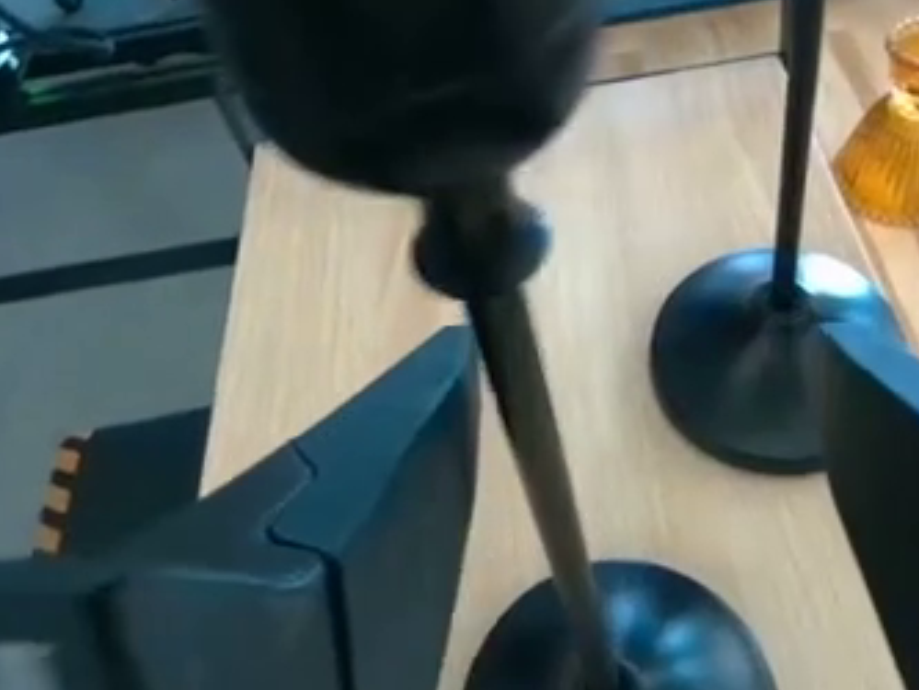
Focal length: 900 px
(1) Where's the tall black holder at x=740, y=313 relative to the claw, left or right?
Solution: right
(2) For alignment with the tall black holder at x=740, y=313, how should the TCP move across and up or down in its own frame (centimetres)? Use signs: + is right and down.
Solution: [3.2, 4.8]
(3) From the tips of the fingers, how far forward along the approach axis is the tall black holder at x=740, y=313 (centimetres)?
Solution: 11.4
